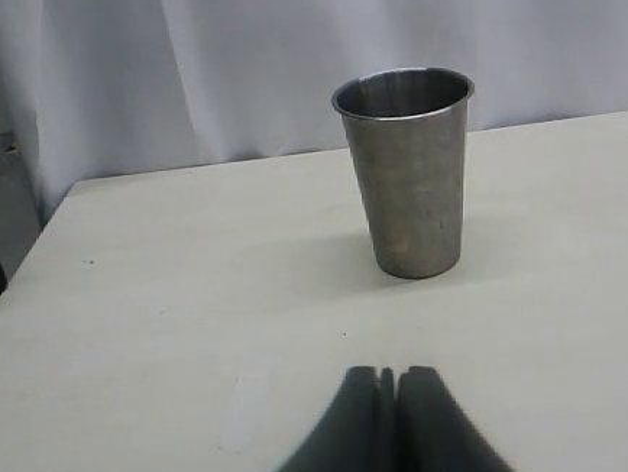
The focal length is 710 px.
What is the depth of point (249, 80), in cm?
64.1
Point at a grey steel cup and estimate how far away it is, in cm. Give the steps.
Pixel: (407, 184)
Endpoints: (402, 70), (402, 277)
Size in the image = 277 - 70 = 207 px
True size ≈ 13.9 cm
Depth = focal length * true size / size in the image = 710 * 13.9 / 207 = 47.7 cm
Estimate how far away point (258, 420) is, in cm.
38.4
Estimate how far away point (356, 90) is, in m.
0.468
